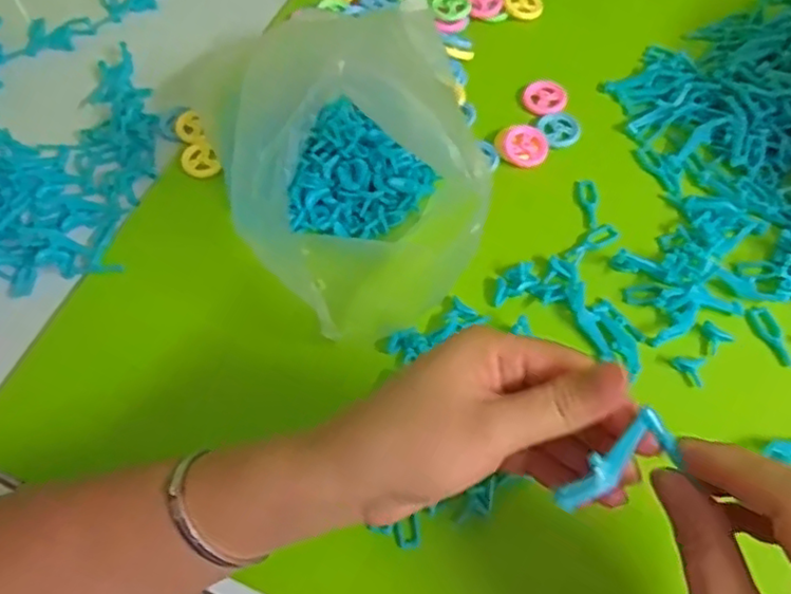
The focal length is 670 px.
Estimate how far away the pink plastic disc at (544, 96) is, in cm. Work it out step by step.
Endpoints: (520, 98), (567, 98)
True size: about 3.4 cm
Apparent size = 567 - 520 = 47 px
Distance = focal length * true size / apparent size = 670 * 3.4 / 47 = 48.5 cm
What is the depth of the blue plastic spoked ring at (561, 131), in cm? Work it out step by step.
Endpoints: (536, 127), (580, 127)
True size: about 3.0 cm
Apparent size = 580 - 536 = 44 px
Distance = focal length * true size / apparent size = 670 * 3.0 / 44 = 45.7 cm
